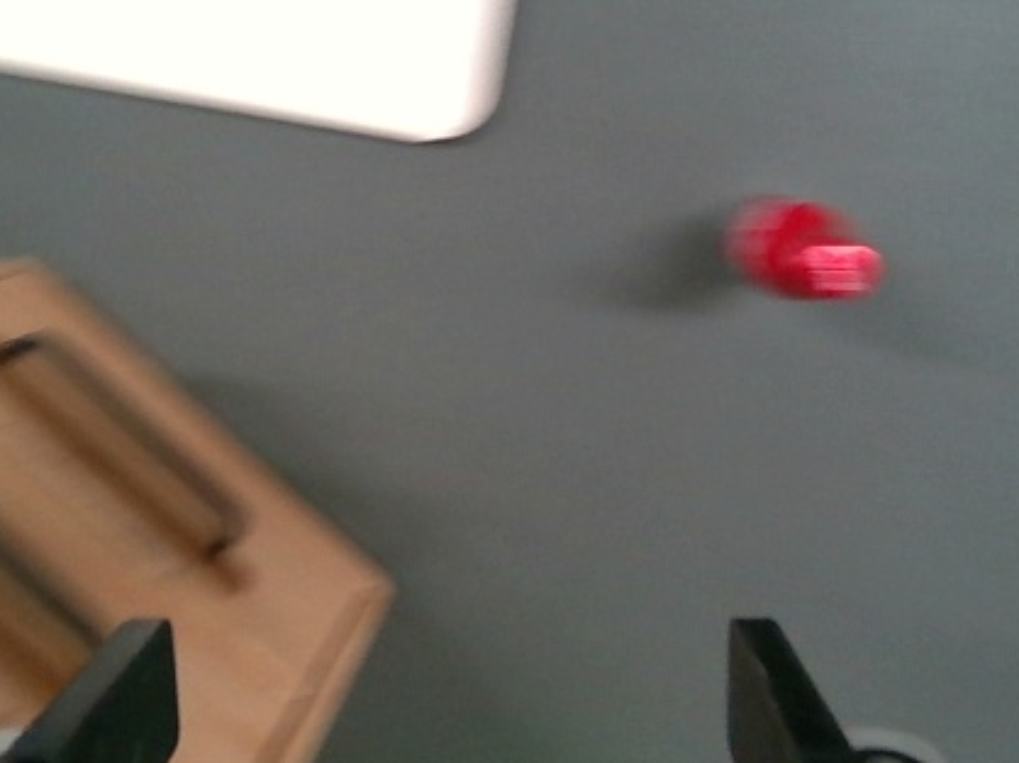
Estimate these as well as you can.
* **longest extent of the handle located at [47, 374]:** 17 cm.
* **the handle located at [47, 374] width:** 4 cm.
